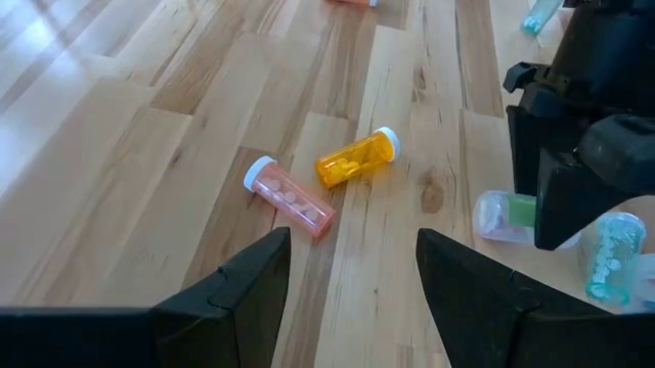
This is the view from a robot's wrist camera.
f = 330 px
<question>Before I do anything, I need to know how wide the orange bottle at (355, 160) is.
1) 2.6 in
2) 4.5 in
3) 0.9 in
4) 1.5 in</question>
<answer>3) 0.9 in</answer>
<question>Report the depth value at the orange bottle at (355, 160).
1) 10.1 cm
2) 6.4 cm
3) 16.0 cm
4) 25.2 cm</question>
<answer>4) 25.2 cm</answer>
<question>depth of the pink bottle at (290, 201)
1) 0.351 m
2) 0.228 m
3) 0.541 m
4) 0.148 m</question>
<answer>2) 0.228 m</answer>
